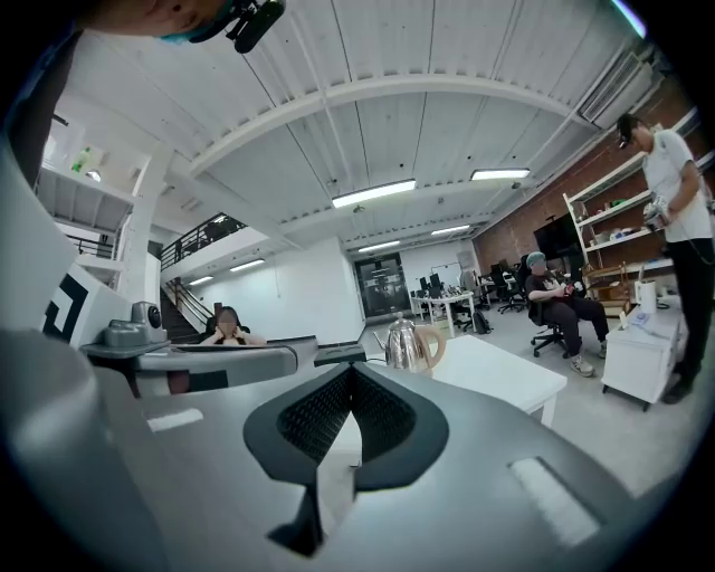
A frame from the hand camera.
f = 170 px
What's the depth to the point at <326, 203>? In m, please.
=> 2.87 meters
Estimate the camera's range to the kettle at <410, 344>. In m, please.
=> 0.51 meters
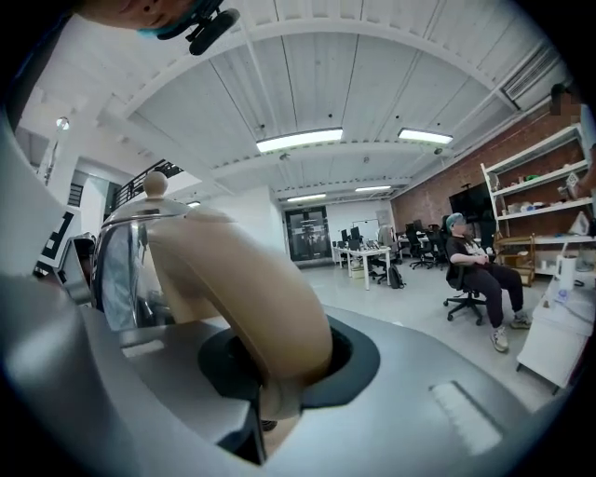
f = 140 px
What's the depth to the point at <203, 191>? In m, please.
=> 3.49 meters
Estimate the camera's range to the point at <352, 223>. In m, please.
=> 4.57 meters
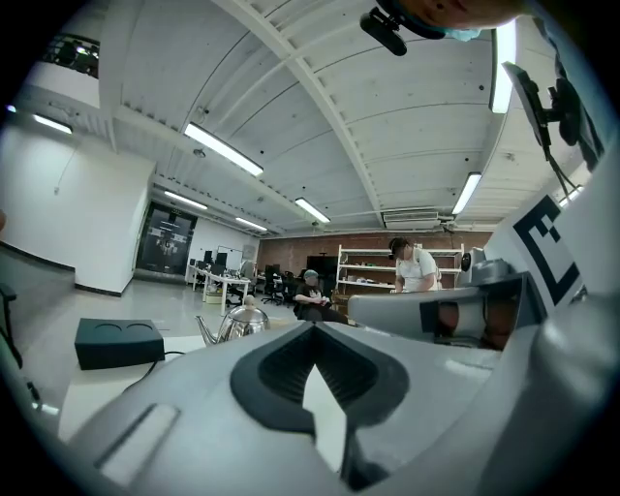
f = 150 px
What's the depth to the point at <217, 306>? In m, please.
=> 2.89 meters
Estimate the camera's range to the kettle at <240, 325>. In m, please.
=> 0.28 meters
